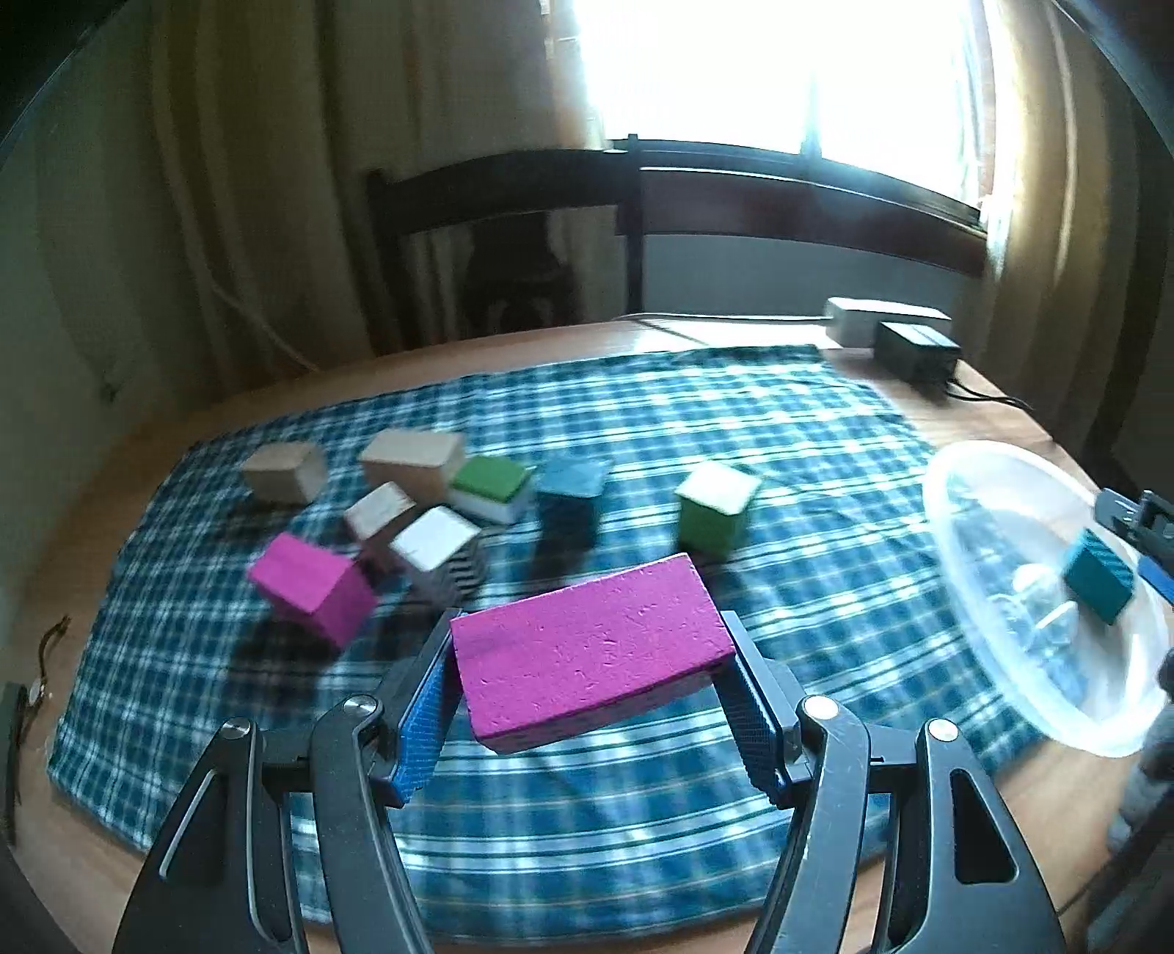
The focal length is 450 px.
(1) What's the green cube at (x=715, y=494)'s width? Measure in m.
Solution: 0.03 metres
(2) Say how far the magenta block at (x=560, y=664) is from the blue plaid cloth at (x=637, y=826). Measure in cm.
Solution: 9 centimetres
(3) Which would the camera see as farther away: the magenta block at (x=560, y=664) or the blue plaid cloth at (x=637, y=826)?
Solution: the blue plaid cloth
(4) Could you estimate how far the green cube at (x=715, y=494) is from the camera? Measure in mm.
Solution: 197 millimetres
